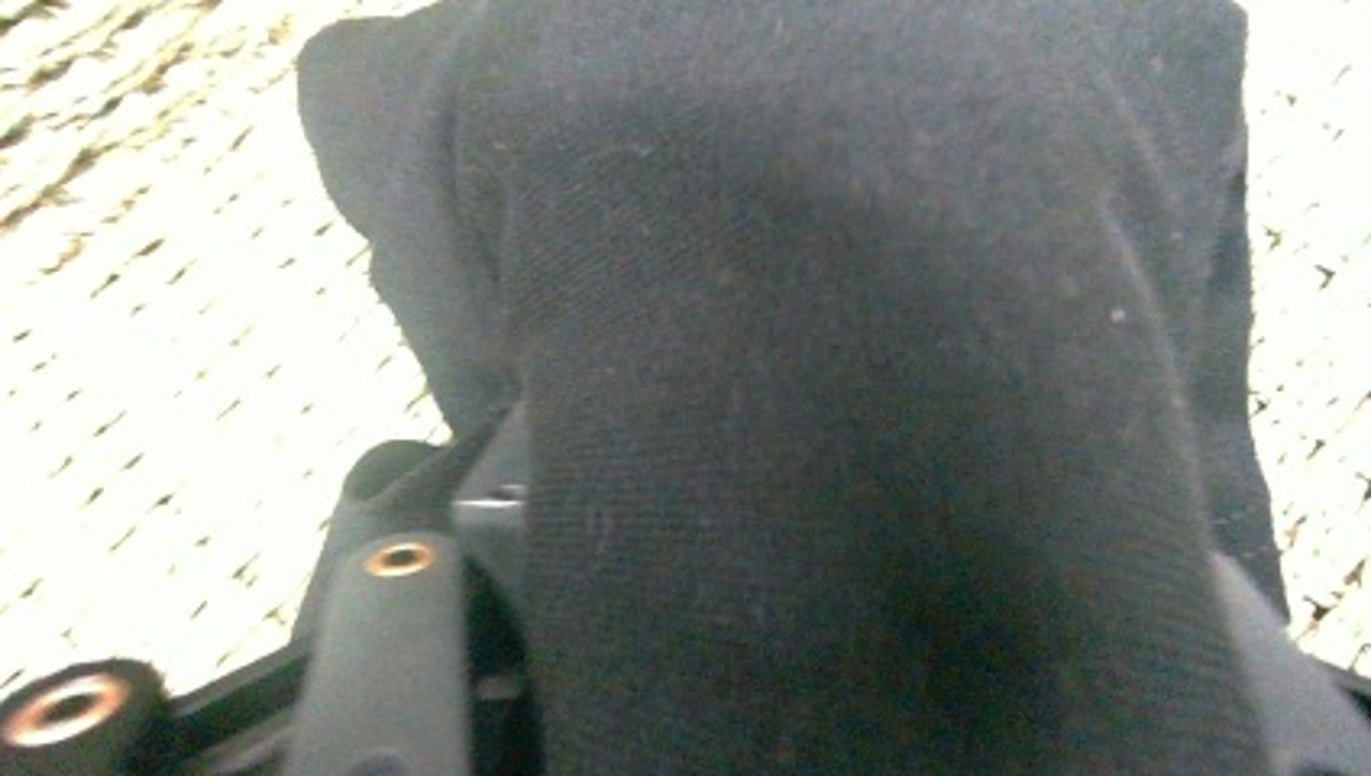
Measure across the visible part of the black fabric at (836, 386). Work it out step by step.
Physical span ≈ 13.6 cm
Edge pixels: (434, 386), (1243, 386)
Span in pixels = 1243 - 434 = 809 px
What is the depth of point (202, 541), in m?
0.120
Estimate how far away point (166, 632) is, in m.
0.118
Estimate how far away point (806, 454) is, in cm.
5.8
